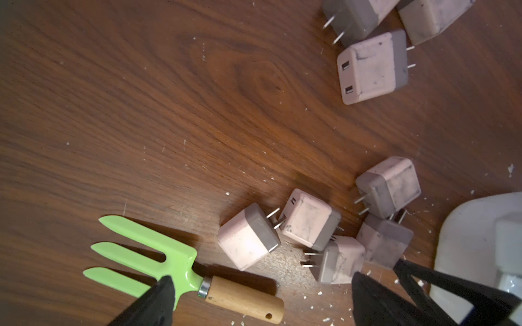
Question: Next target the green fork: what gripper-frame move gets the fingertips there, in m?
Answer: left: 0.037 metres, down: 0.086 metres and forward: 0.045 metres

